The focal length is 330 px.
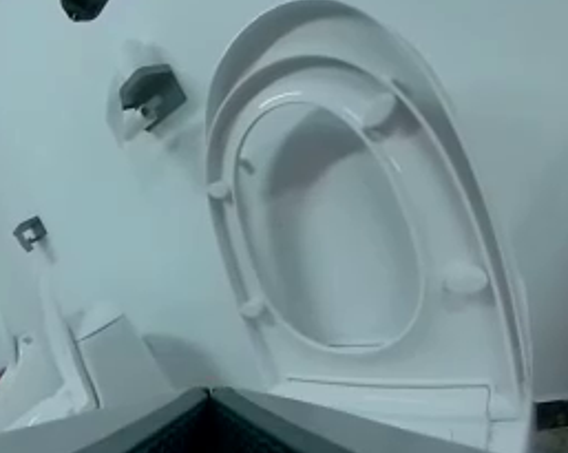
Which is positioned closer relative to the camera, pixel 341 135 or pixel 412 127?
pixel 412 127

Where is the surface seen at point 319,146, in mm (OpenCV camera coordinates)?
(48, -104, 438)

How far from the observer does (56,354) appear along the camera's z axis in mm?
900

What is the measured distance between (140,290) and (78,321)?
283 mm

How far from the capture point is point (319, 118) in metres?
0.424

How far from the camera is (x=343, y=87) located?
13.24 inches

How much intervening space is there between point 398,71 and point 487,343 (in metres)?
0.297

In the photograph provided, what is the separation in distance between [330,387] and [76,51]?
40.37 inches

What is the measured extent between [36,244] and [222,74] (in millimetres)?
1508

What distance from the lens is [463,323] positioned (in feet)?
1.106

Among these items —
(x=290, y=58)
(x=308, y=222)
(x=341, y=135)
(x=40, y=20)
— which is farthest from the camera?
(x=40, y=20)

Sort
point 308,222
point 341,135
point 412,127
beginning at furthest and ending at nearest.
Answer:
1. point 308,222
2. point 341,135
3. point 412,127

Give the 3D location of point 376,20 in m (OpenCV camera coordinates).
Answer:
(0.106, -0.219, 0.331)

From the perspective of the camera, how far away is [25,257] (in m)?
1.549

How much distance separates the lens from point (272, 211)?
495 millimetres

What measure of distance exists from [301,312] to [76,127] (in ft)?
2.957

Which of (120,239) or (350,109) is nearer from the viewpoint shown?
(350,109)

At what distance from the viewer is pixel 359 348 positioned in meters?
0.433

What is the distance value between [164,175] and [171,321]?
531 millimetres

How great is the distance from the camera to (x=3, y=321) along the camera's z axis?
1.317 m

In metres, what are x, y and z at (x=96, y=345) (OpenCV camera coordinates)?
(-0.491, 0.326, 0.780)

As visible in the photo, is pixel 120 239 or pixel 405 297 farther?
pixel 120 239

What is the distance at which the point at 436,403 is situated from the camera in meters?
0.371
